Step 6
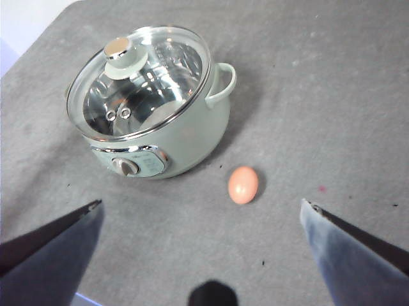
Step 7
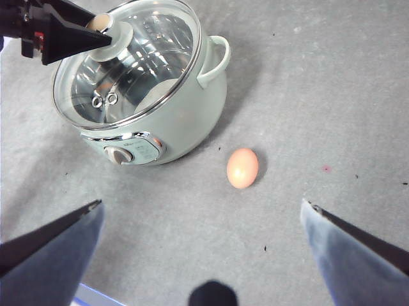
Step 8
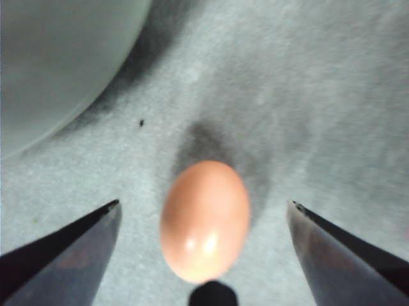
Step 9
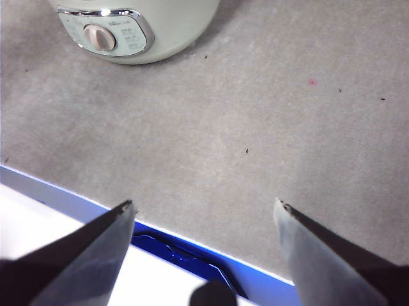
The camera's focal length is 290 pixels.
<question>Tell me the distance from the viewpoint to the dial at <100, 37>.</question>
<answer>34.9 centimeters</answer>
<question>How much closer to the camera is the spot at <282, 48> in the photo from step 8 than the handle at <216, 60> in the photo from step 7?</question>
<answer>23.6 centimeters</answer>
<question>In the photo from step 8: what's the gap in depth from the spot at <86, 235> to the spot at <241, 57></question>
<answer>6.0 centimeters</answer>
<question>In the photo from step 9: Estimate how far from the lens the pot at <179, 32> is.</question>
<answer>38.2 centimeters</answer>
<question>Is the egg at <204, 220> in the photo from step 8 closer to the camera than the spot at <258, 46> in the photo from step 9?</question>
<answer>yes</answer>
